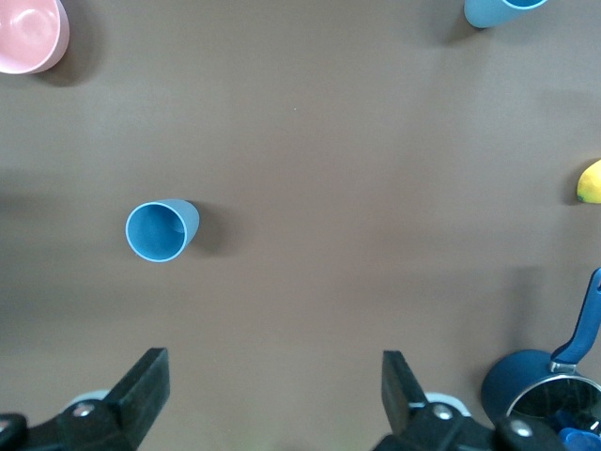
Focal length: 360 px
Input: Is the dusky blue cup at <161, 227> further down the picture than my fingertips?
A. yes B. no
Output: B. no
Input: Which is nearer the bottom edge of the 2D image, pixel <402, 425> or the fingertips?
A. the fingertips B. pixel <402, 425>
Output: B. pixel <402, 425>
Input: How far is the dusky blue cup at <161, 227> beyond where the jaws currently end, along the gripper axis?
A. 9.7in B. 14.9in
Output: B. 14.9in
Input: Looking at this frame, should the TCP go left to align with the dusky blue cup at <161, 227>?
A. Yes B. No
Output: A. Yes
